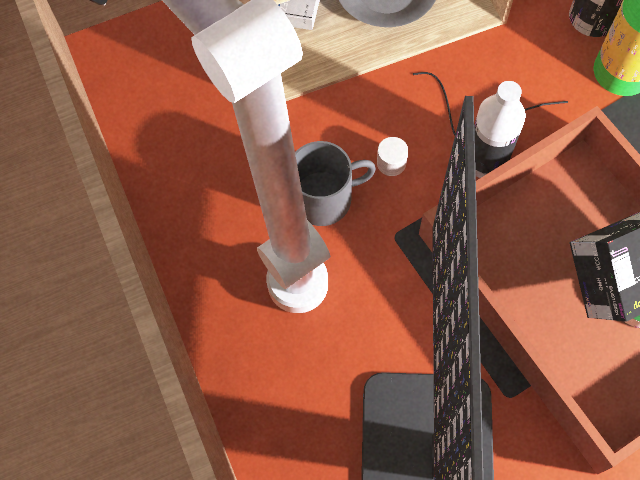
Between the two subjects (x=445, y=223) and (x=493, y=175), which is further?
(x=493, y=175)

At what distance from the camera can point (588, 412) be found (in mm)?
1212

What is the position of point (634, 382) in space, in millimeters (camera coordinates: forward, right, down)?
(1225, 419, 190)

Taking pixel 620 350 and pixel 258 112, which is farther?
pixel 620 350

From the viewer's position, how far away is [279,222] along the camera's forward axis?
103.3cm

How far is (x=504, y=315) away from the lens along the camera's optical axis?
3.898 feet

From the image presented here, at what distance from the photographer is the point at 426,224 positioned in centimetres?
125.4

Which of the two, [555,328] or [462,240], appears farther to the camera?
[555,328]

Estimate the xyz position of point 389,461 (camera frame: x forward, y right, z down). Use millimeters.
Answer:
(1190, 90, 287)

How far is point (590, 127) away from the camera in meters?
1.32

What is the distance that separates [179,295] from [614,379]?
0.60 metres

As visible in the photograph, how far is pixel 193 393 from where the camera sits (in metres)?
1.05

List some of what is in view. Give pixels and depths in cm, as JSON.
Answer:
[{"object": "cylinder", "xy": [392, 156], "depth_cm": 131.4}]

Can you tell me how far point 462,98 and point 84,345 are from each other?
4.092 ft

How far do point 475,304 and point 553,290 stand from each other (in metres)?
0.53

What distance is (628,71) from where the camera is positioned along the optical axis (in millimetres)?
1326

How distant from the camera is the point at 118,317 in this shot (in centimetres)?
226.0

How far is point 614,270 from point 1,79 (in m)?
1.93
